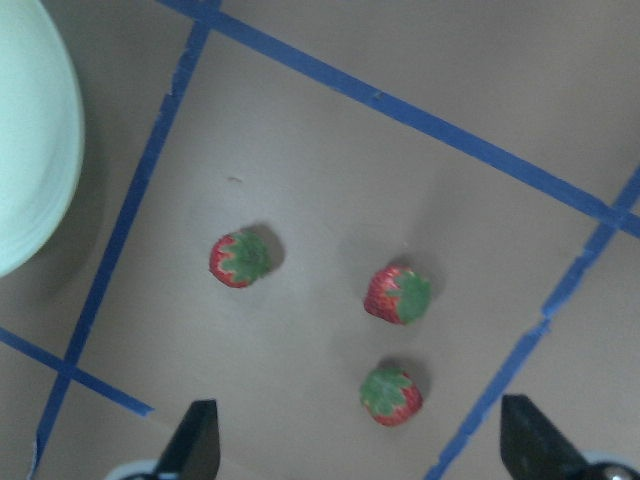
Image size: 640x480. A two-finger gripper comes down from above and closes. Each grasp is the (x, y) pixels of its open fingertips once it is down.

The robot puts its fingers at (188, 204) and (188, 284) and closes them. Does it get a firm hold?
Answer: No

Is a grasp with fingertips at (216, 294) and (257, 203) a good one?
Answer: Yes

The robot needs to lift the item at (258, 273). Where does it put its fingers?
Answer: [[214, 219], [273, 289]]

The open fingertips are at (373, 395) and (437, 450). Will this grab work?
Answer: No

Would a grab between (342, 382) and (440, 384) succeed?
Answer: Yes

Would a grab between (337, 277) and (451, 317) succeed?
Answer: Yes

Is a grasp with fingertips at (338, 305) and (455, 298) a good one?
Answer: Yes

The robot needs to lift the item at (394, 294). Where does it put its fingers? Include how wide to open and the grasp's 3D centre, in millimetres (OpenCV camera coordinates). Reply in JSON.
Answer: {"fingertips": [[393, 328], [397, 242]], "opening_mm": 49, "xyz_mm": [40, 25, 253]}

